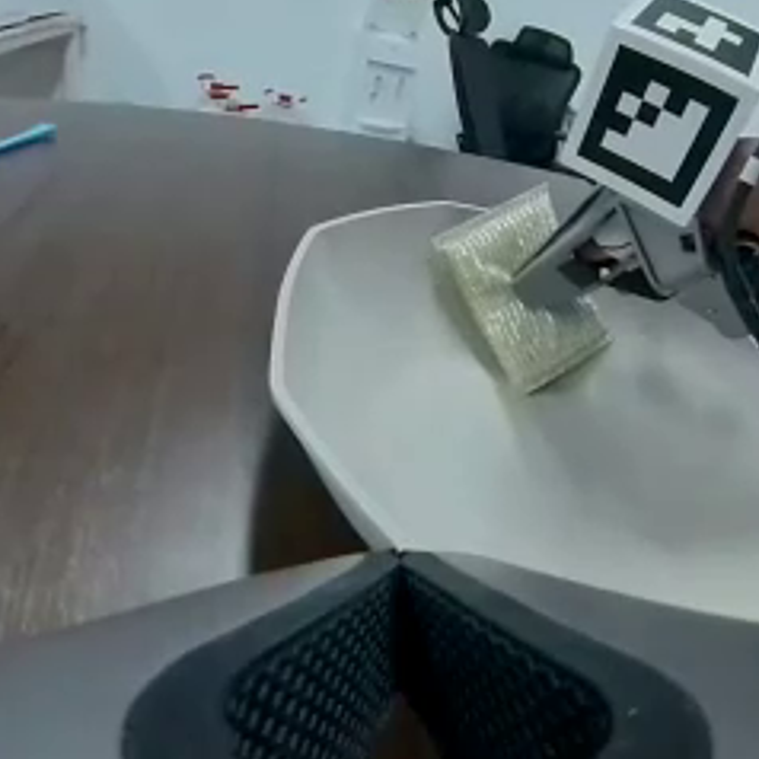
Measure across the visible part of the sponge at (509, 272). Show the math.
Real size ≈ 12.4 cm
Edges: (483, 215), (558, 377)
Apparent size = √((558 - 483)² + (377 - 215)²) = 179 px
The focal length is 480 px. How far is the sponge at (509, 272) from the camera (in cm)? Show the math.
Distance = focal length · real size / apparent size = 480 · 12.4 / 179 = 33.3 cm
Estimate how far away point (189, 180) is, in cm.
49.4
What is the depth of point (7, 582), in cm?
15.4
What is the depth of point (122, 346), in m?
0.281
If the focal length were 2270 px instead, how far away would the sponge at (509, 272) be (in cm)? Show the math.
Distance = focal length · real size / apparent size = 2270 · 12.4 / 179 = 157.3 cm
